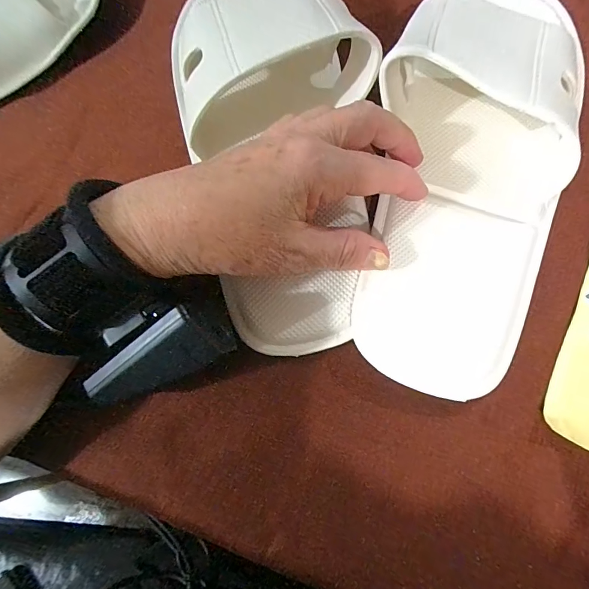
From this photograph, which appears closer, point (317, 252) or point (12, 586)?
point (317, 252)

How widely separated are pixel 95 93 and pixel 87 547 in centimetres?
56.3

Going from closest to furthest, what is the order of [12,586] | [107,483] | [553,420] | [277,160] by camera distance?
[277,160]
[553,420]
[107,483]
[12,586]

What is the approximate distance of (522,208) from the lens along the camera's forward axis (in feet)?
0.690

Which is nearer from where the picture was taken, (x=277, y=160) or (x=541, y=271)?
(x=277, y=160)

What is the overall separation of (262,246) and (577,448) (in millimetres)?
179

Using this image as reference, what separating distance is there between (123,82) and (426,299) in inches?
11.05

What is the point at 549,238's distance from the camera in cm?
20.9

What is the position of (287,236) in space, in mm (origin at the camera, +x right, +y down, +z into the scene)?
(-3, -26, 168)

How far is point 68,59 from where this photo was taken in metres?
0.282

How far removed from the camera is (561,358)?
0.196m

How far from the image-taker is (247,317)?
0.696 ft

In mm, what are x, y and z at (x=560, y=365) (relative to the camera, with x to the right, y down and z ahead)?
(140, 37, 196)

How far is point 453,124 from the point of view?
0.741 feet

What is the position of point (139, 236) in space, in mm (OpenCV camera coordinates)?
(-62, -24, 155)

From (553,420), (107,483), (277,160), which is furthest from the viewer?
(107,483)

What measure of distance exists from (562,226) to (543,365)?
0.264 feet

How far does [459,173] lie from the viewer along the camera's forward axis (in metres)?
0.218

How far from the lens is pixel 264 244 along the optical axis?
16.5 cm

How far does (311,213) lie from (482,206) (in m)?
0.105

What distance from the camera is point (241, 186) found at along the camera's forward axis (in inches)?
6.16

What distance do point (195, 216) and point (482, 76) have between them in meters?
0.159
